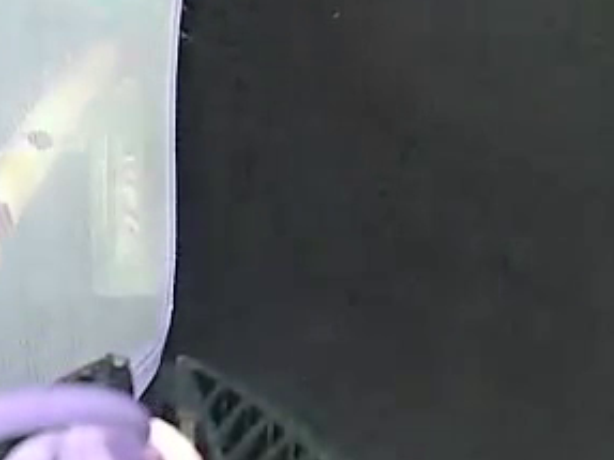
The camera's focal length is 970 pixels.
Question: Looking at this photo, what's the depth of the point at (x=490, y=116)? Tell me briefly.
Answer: Somewhere near 31.9 cm.

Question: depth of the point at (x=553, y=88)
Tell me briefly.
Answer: 32.6 cm from the camera.

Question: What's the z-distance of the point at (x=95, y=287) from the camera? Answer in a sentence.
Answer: It's about 26.9 cm away.

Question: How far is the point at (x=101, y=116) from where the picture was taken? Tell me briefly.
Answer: Estimated at 26.7 cm.

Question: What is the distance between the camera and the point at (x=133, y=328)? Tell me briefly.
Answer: Looks like 27.3 cm.

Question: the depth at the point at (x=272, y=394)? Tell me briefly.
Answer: 29.8 cm, roughly.

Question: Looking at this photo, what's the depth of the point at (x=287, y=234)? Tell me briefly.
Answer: 29.9 cm or so.

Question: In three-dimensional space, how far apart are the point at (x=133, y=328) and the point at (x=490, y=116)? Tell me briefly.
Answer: Roughly 13.4 cm in a straight line.

